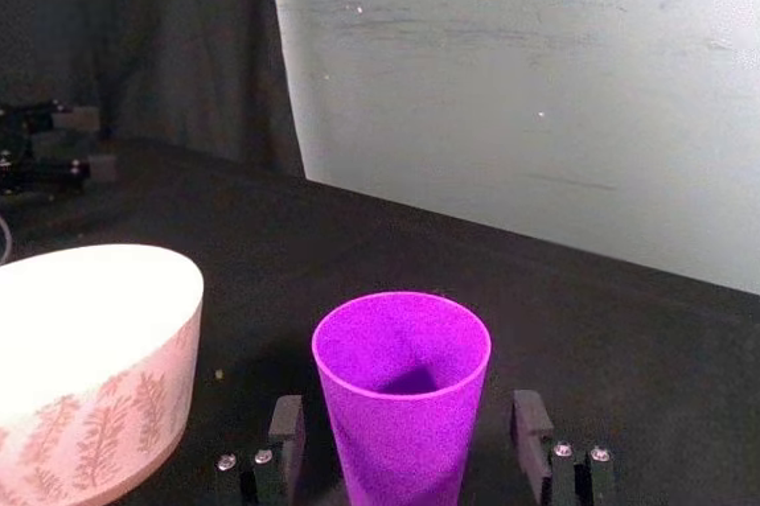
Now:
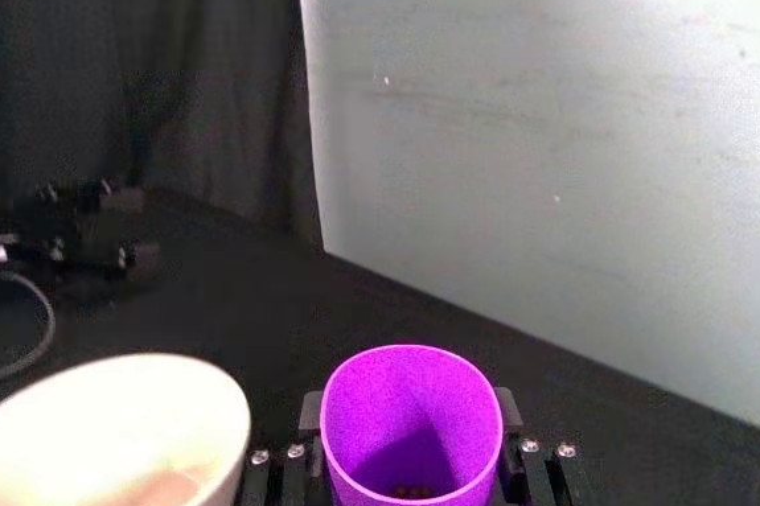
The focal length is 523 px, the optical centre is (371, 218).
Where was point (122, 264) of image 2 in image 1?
[75, 172]
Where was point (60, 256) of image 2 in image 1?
[7, 164]
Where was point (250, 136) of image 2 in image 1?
[224, 81]
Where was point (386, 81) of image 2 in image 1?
[359, 10]
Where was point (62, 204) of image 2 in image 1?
[9, 119]
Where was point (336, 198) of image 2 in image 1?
[318, 142]
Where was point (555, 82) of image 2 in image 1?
out of view
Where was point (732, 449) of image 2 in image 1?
[725, 313]
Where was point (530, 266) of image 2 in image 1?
[518, 188]
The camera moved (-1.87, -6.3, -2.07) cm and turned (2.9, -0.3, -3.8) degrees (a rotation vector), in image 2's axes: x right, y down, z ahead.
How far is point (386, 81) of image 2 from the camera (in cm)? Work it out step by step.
In image 1: (359, 10)
Lens distortion: small
Without the rotation = (359, 10) rotated by (-2.9, 0.3, 3.8) degrees = (375, 40)
Shift in y = 40 - 81 = -41 px
Pixels from centre = 40 - 218 = -178 px
Depth = (focal length * move down - pixels from centre * move ahead) / shift = (523 * (-6.3) - (-178) * (-2.07)) / (-41) = (-3294.9 - 368.46) / (-41) = -3663.36 / (-41) = 89.4 cm
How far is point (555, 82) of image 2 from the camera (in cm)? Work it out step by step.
In image 1: out of view, so can't triangulate
Depth by eye ≈ 69.0 cm
